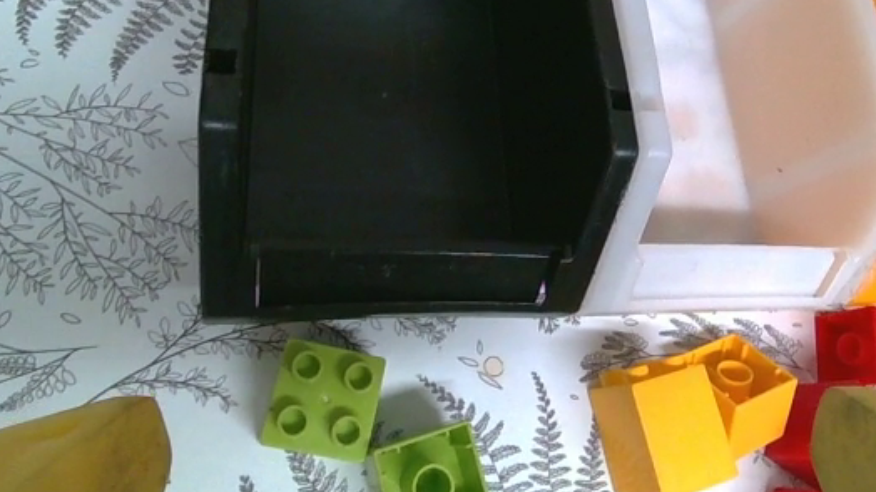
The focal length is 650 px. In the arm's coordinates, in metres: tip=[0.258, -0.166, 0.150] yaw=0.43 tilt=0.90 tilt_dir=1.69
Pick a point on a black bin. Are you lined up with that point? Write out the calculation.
Black bin: at (417, 128)
Where the gripper would land if lowered vertically: (351, 437)
Error right in the image ~ 0.022 m
Error up in the image ~ 0.113 m
Image right, in the arm's axes = (cos(yaw), sin(yaw)) = (cos(0.43), sin(0.43)) = (0.909, 0.417)
Image up, in the arm's axes = (-sin(yaw), cos(yaw)) = (-0.417, 0.909)
Move = error right * image right + error up * image up = 0.022 * (0.909, 0.417) + 0.113 * (-0.417, 0.909) = (-0.027, 0.112) m
Target = tip + move = (0.258, -0.166) + (-0.027, 0.112) = (0.231, -0.054) m
Distance to move = sqrt((-0.027)**2 + 0.112**2) = 0.115 m
Lined up (within 0.02 m)? 0.115 >= 0.02, so no
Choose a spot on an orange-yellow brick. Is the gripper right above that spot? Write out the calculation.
Orange-yellow brick: at (666, 449)
Where the gripper would land if lowered vertically: (351, 437)
Error right in the image ~ 0.104 m
Error up in the image ~ -0.005 m
Image right, in the arm's axes = (cos(yaw), sin(yaw)) = (cos(0.43), sin(0.43)) = (0.909, 0.417)
Image up, in the arm's axes = (-sin(yaw), cos(yaw)) = (-0.417, 0.909)
Move = error right * image right + error up * image up = 0.104 * (0.909, 0.417) + (-0.005) * (-0.417, 0.909) = (0.097, 0.039) m
Target = tip + move = (0.258, -0.166) + (0.097, 0.039) = (0.355, -0.127) m
Distance to move = sqrt(0.097**2 + 0.039**2) = 0.105 m
Lined up (within 0.02 m)? 0.105 >= 0.02, so no
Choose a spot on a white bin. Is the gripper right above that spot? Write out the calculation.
White bin: at (751, 32)
Where the gripper would land if lowered vertically: (351, 437)
Error right in the image ~ 0.183 m
Error up in the image ~ 0.182 m
Image right, in the arm's axes = (cos(yaw), sin(yaw)) = (cos(0.43), sin(0.43)) = (0.909, 0.417)
Image up, in the arm's axes = (-sin(yaw), cos(yaw)) = (-0.417, 0.909)
Move = error right * image right + error up * image up = 0.183 * (0.909, 0.417) + 0.182 * (-0.417, 0.909) = (0.090, 0.242) m
Target = tip + move = (0.258, -0.166) + (0.090, 0.242) = (0.348, 0.076) m
Distance to move = sqrt(0.090**2 + 0.242**2) = 0.258 m
Lined up (within 0.02 m)? 0.258 >= 0.02, so no
